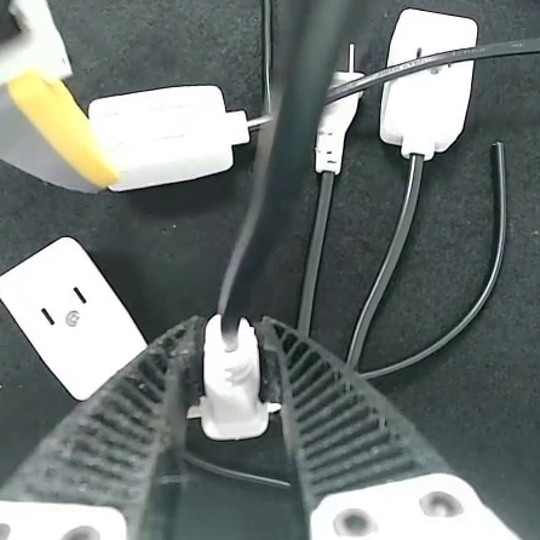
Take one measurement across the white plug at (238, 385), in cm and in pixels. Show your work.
Actual size ≈ 2.8 cm
Endpoints: (227, 440), (250, 327)
Apparent size = √((250 − 227)² + (440 − 327)²) = 115 px
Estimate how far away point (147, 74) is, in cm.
21.9
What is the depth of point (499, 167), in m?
0.21
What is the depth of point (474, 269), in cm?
20.4
